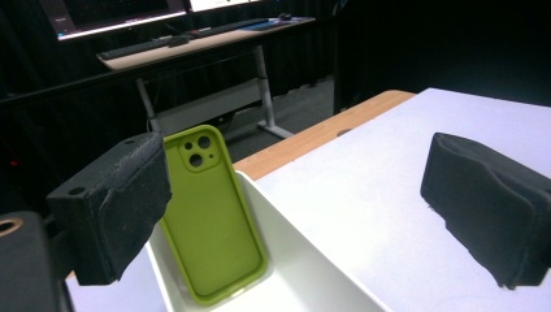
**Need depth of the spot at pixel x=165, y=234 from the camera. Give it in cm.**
23.9 cm

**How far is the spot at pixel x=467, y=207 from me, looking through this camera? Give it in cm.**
7.6 cm

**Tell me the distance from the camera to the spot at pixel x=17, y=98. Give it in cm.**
80.8 cm

